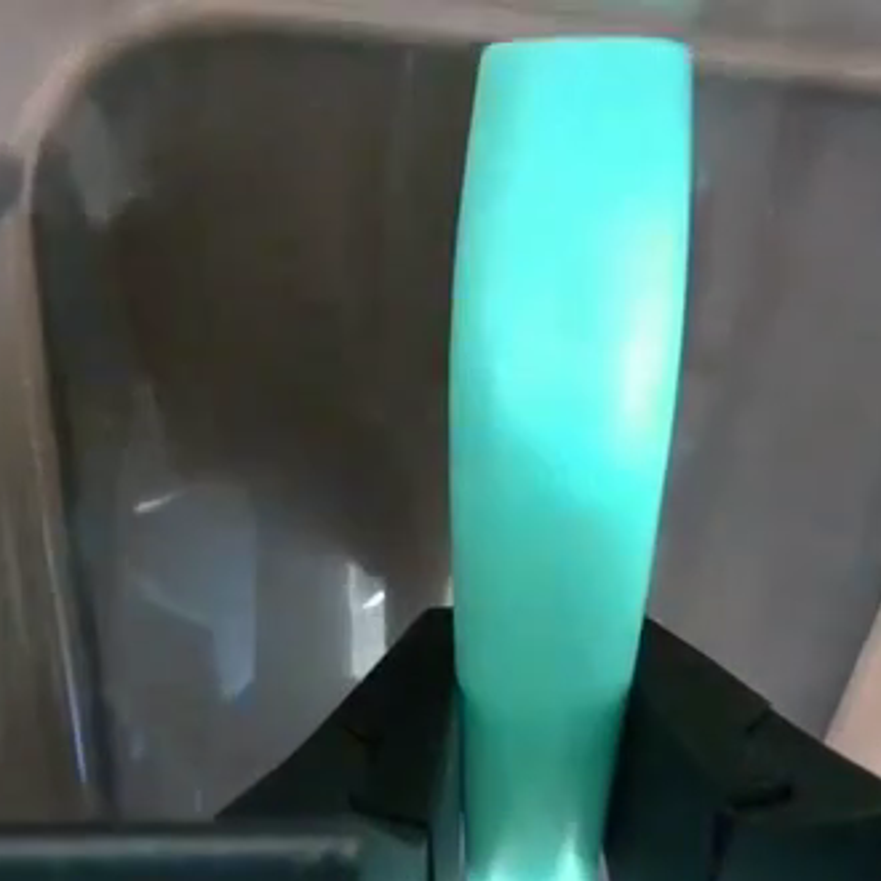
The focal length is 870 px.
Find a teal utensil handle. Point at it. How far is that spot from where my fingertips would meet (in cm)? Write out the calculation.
Where the fingertips would meet: at (515, 640), depth ≈ 11.0 cm
Teal utensil handle: at (577, 177), depth ≈ 6.0 cm
Forward = object depth - fingertip depth = 6.0 - 11.0 = -5.0 cm
Right of the fingertips ≈ 0.0 cm
Down from the fingertips ≈ -4.1 cm
Total distance = √(forward² + right² + down²) = √((-5.0)² + 0.0² + (-4.1)²) = 6.5 cm
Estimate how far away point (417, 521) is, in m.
0.115
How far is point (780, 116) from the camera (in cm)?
9.8
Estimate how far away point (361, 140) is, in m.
0.091
